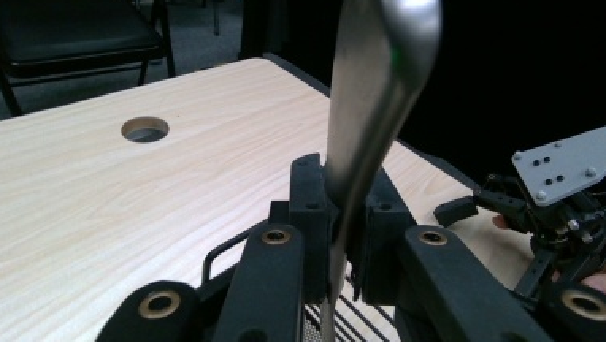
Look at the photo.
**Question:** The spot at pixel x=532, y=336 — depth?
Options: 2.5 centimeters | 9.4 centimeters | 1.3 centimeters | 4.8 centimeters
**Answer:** 4.8 centimeters

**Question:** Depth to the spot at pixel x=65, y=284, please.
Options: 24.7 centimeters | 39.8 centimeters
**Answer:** 24.7 centimeters

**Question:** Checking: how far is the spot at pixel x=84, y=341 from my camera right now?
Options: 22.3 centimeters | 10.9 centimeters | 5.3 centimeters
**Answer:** 22.3 centimeters

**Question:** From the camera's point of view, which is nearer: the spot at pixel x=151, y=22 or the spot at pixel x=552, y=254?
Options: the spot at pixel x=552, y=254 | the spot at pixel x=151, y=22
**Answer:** the spot at pixel x=552, y=254

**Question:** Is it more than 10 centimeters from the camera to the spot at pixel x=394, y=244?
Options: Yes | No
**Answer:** No

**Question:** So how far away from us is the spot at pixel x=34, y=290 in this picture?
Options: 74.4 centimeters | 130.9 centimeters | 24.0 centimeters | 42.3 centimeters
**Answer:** 24.0 centimeters

